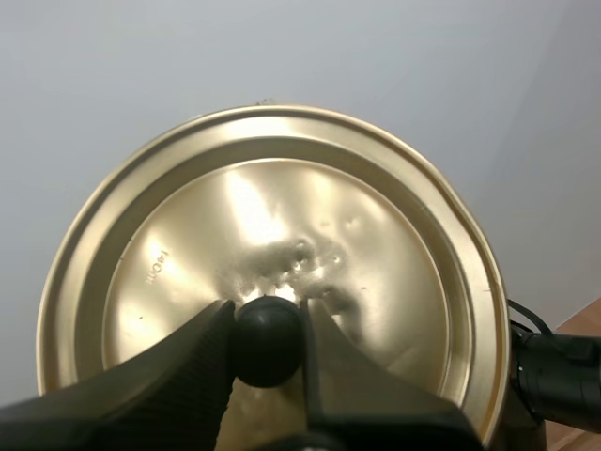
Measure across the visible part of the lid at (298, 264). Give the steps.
True size ≈ 16.3 cm
Opposite edges: (66, 237), (502, 288)
Apparent size = √((502 − 66)² + (288 − 237)²) = 439 px
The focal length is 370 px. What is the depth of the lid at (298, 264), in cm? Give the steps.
Distance = focal length × true size ÷ apparent size = 370 × 16.3 ÷ 439 = 13.7 cm
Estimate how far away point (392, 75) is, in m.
0.430
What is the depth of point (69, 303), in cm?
13.6
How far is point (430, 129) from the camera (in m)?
0.465
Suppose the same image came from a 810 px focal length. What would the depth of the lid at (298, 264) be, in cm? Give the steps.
Distance = focal length × true size ÷ apparent size = 810 × 16.3 ÷ 439 = 30.1 cm
